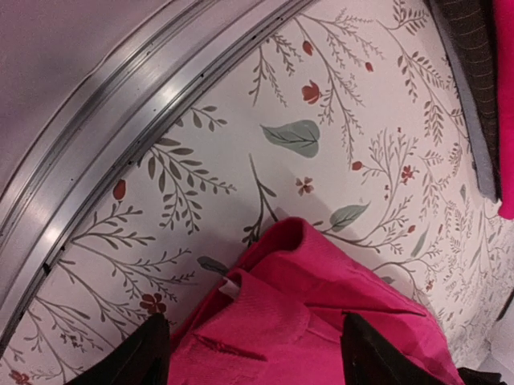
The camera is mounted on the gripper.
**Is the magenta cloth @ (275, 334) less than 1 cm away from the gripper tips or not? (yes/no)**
No.

